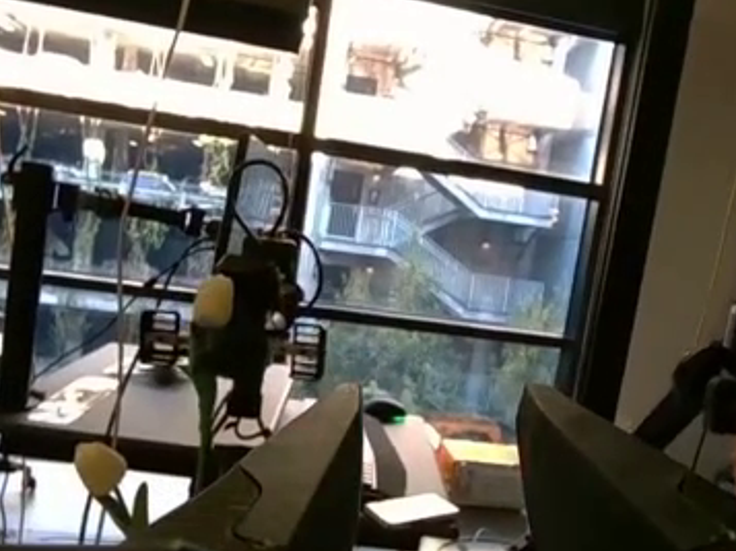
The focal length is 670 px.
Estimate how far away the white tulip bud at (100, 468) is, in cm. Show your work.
Actual span ≈ 4.5 cm
Opposite edges: (77, 446), (117, 485)
Span in the image = √((117 − 77)² + (485 − 446)²) = 56 px
Distance = focal length × actual span ÷ span in the image = 670 × 4.5 ÷ 56 = 53.8 cm
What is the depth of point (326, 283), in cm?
346.5
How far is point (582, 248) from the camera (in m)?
3.614
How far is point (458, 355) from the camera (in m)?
3.610
